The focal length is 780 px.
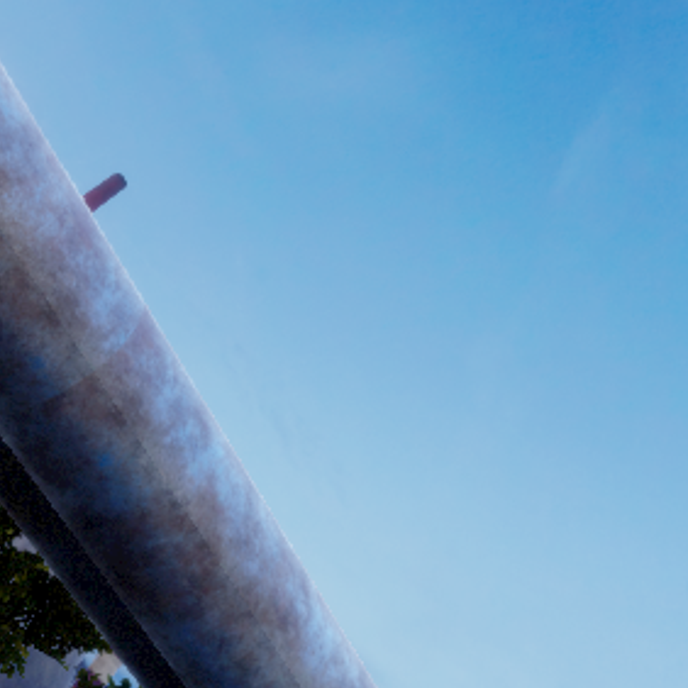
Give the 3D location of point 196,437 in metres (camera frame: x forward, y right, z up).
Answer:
(2.50, -0.48, -0.28)

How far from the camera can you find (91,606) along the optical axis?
3.47m

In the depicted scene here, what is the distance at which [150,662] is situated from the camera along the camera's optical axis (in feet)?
12.0

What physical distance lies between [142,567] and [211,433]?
0.45 meters

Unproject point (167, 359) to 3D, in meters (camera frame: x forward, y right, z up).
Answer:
(2.43, -0.56, -0.04)

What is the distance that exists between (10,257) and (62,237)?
6.1 inches

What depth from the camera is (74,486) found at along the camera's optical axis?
233 centimetres

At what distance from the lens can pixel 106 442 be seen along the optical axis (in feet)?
7.45

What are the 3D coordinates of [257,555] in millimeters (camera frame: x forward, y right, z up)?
(2733, -308, -669)

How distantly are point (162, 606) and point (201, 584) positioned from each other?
0.49 ft

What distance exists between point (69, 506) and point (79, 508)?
0.03 m

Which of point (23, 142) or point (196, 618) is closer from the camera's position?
point (23, 142)

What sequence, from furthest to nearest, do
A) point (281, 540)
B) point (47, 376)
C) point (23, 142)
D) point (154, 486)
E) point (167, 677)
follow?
point (167, 677) → point (281, 540) → point (154, 486) → point (47, 376) → point (23, 142)

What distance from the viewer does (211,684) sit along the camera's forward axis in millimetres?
2839

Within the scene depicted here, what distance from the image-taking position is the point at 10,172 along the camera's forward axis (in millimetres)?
1912

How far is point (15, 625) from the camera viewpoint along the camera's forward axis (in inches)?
826

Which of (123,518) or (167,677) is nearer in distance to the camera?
(123,518)

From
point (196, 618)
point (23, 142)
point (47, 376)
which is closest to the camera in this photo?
point (23, 142)

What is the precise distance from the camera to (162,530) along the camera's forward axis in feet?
8.08

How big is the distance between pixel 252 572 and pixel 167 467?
53 cm

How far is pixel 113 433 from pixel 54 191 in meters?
0.72

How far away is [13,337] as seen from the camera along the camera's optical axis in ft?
6.69

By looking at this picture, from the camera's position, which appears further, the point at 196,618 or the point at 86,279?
the point at 196,618
